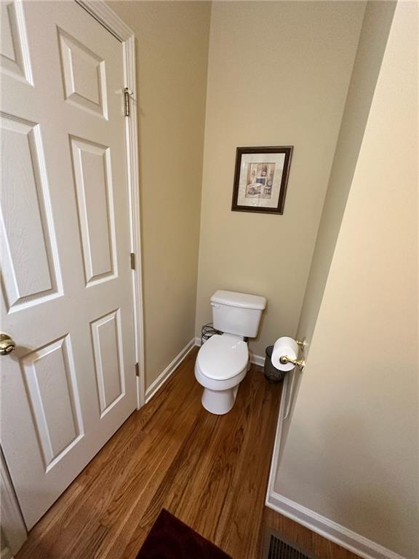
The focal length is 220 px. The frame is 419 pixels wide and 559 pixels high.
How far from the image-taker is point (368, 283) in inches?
25.5

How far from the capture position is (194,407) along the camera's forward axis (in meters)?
1.57

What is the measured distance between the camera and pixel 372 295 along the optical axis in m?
0.65

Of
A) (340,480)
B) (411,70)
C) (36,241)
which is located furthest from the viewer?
(340,480)

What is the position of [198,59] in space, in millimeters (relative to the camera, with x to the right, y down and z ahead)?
(-70, -1453, 1444)

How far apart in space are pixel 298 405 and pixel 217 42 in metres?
2.25

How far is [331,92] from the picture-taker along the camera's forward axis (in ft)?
4.41

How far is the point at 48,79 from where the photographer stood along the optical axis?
695mm

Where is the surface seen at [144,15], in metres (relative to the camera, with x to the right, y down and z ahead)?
(-0.29, -1.17, 0.97)

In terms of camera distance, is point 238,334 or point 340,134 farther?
point 238,334

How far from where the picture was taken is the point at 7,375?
2.36 feet

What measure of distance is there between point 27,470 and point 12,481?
50mm

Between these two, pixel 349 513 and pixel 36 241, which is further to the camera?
pixel 349 513

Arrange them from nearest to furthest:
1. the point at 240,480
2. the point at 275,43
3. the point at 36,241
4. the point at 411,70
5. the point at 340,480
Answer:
1. the point at 411,70
2. the point at 36,241
3. the point at 340,480
4. the point at 240,480
5. the point at 275,43

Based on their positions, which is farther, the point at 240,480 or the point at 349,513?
the point at 240,480

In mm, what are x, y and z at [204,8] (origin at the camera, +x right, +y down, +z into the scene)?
(-34, -1707, 1378)

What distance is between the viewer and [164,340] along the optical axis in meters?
1.67

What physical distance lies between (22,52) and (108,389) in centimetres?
138

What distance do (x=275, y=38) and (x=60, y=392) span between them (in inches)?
90.5

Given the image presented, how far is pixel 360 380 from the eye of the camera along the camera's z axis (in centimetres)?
74

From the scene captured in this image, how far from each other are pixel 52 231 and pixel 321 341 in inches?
40.7

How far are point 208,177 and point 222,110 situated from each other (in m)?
0.46

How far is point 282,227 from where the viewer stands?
5.45ft
